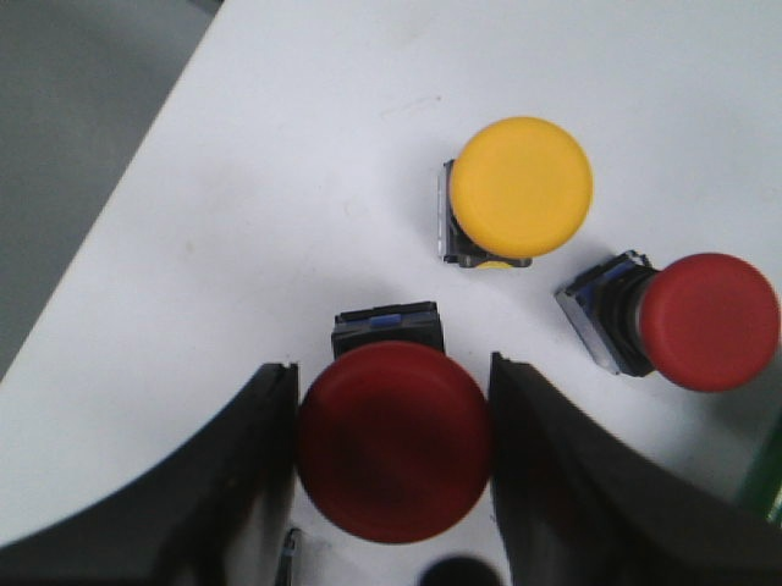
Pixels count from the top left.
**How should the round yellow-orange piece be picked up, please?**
Grip it gently by opposite sides so that it doesn't slip or roll away.

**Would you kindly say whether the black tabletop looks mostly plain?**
The tabletop is white, not black.

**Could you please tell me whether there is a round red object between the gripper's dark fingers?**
Yes, a round red object is between the gripper's fingers.

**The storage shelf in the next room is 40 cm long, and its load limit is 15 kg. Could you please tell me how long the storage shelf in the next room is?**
The storage shelf is 40 cm long.

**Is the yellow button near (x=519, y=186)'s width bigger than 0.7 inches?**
Yes

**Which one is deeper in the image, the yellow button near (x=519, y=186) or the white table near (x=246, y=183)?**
white table

